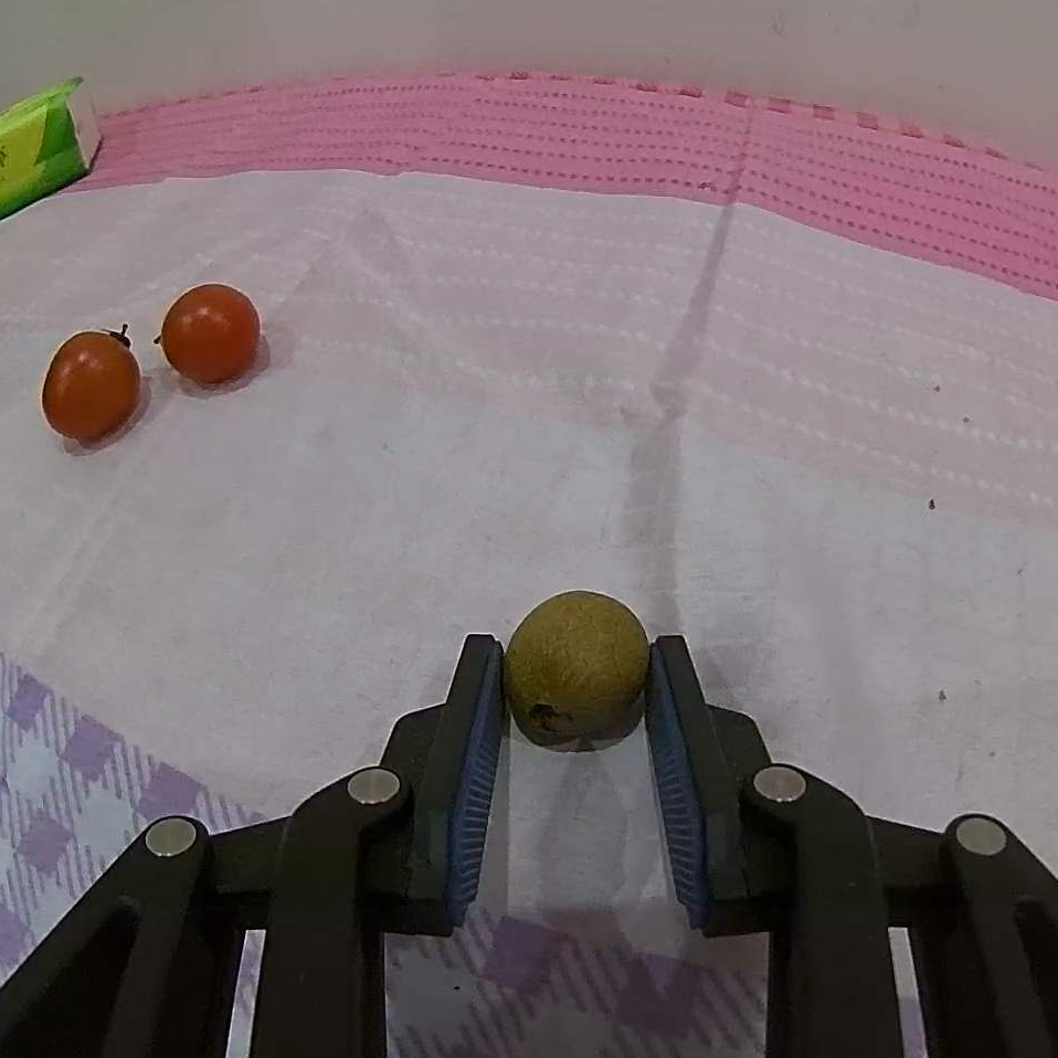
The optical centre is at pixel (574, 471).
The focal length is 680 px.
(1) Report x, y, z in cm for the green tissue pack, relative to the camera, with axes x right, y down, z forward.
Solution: (-34.8, -21.5, 29.7)
